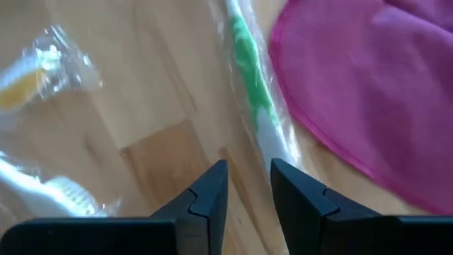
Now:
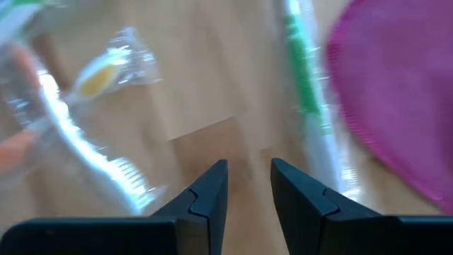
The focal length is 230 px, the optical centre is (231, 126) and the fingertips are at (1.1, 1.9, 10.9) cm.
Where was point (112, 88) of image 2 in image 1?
[43, 96]
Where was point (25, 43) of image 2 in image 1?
out of view
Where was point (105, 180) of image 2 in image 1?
[46, 204]
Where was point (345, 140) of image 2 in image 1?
[292, 130]
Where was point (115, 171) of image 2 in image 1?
[56, 192]
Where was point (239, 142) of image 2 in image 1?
[196, 144]
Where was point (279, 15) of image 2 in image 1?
[225, 16]
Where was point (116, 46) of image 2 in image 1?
[43, 48]
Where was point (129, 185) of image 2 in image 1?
[76, 206]
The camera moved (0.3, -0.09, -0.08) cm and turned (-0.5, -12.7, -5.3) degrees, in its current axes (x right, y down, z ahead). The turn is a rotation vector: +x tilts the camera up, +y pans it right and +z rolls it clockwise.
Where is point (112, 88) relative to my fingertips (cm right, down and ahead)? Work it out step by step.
In image 1: (43, 96)
Lens distortion: small
Without the rotation = (43, 96) rotated by (0.5, 12.7, 5.3) degrees = (119, 85)
Disparity in x = 119 − 112 = 7 px, too small to triangulate
Depth ≈ 11.8 cm
Right of the camera = (x − centre x) × depth / focal length = (112 − 231) × 11.8 / 230 = -6.1 cm
Down from the camera = (y − centre y) × depth / focal length = (88 − 126) × 11.8 / 230 = -1.9 cm
From the fingertips = (right, down, depth) − fingertips = (-6.1, -1.9, 11.8) − (1.1, 1.9, 10.9) = (-7.2, -3.8, 0.9) cm
Between the fingers? no
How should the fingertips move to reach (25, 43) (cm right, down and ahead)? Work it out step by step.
In image 1: out of view, so can't triangulate
Depth ≈ 12.0 cm
Right of the camera ≈ -10.9 cm
Down from the camera ≈ -4.4 cm
From the fingertips = (right, down, depth) − fingertips = (-10.9, -4.4, 12.0) − (1.1, 1.9, 10.9) = (-12.0, -6.3, 1.1) cm
Between the fingers? no
